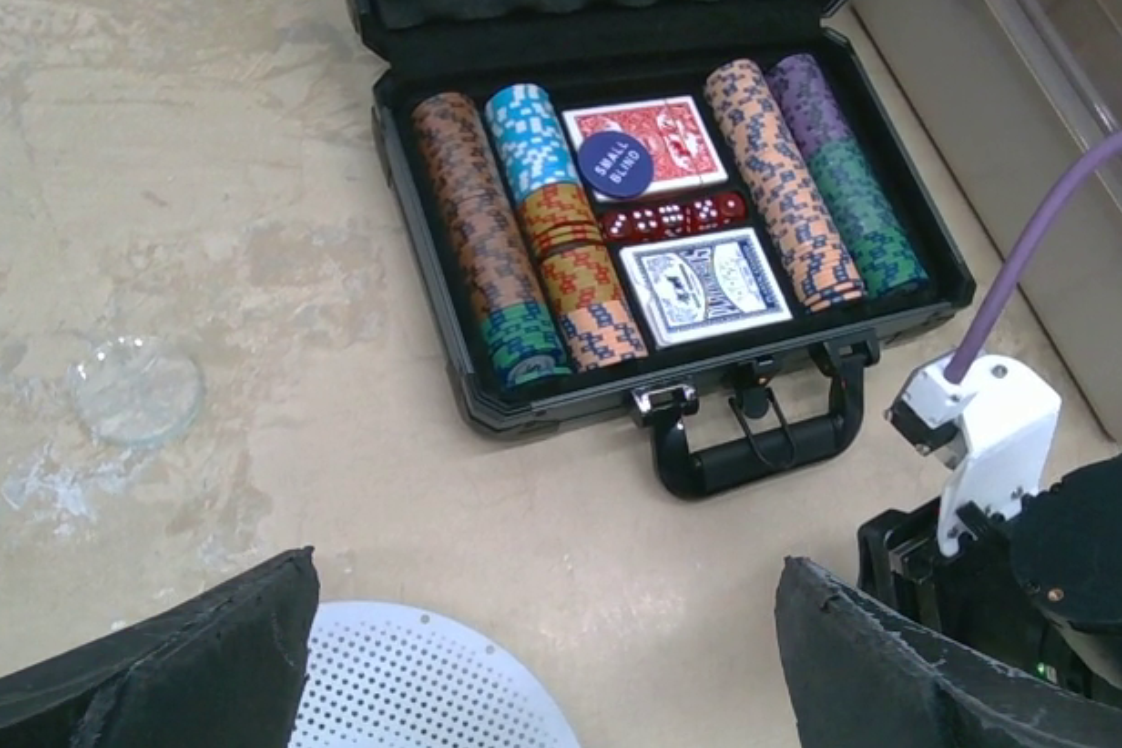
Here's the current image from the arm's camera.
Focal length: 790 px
- Looking at the picture, what's the actual width of the round blue button? Tell me briefly.
- I'd put it at 1.9 inches.
- I'd like the distance from the camera to the case handle. Tell me briefly.
- Around 17.6 inches.
- Tell me how far into the scene the round blue button sits, measured from the camera. Tell me briefly.
- 18.6 inches from the camera.
